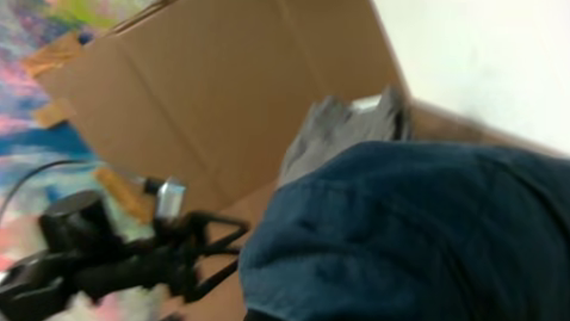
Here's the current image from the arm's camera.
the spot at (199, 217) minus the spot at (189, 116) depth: -50.6 centimetres
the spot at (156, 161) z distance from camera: 106.3 centimetres
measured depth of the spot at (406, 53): 101.0 centimetres
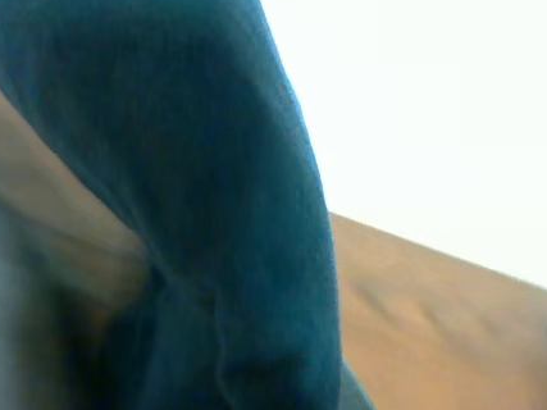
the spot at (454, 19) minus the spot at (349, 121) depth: -8.2 centimetres
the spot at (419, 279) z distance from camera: 51.1 centimetres
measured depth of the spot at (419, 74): 33.7 centimetres
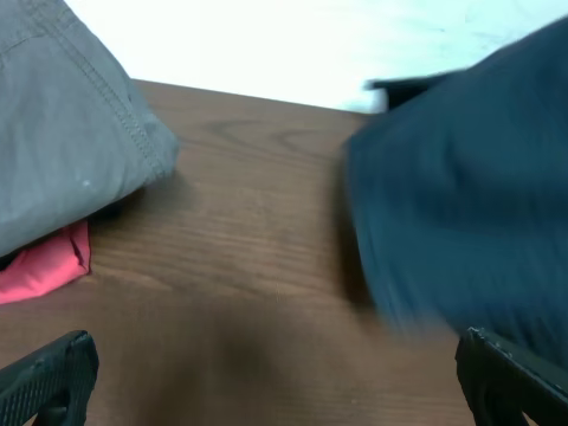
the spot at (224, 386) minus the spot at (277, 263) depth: -8.7 centimetres
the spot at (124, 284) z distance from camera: 31.8 centimetres
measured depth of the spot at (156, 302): 31.2 centimetres
